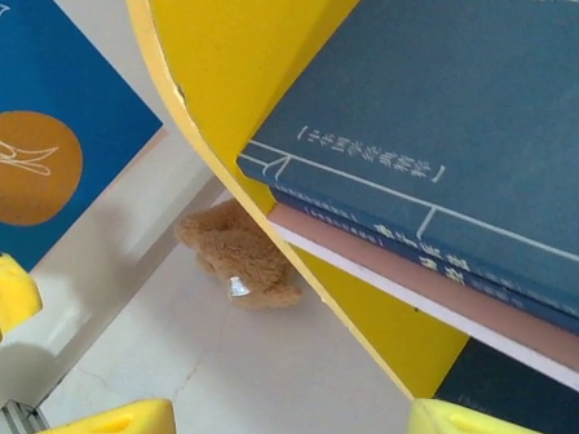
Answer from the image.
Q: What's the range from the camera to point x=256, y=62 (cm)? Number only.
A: 16
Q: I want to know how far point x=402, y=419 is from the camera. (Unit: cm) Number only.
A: 51
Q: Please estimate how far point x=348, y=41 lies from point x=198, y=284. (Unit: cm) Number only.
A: 63
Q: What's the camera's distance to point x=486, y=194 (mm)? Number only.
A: 114
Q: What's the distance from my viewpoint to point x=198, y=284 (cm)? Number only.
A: 76
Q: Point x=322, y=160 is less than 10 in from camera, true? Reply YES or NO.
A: YES.
